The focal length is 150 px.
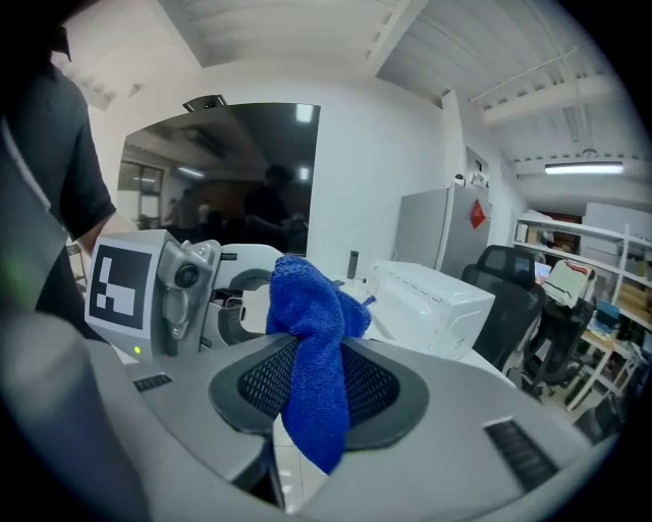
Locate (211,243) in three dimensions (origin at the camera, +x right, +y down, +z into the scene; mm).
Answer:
(-100, -15, 121)

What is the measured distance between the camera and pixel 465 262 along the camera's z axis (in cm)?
79.7

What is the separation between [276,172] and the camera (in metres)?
0.579

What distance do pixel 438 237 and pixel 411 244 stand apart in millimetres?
264

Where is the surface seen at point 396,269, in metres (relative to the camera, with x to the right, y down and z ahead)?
(0.293, 0.041, 0.575)

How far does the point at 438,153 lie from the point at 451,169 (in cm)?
20.8

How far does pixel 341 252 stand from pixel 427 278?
793 millimetres

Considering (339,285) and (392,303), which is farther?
(339,285)

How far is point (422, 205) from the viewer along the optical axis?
954 mm

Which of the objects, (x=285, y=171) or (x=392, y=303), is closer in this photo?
(x=392, y=303)

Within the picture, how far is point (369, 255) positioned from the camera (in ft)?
4.212

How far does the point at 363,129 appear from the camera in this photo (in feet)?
3.367

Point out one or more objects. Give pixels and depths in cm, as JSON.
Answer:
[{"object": "remote", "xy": [352, 265], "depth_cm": 120.2}]

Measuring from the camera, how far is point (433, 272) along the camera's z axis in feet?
1.947

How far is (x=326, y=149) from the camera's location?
3.413 feet

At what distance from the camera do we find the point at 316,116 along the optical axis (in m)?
0.532

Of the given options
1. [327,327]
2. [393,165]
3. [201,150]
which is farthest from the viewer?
[393,165]
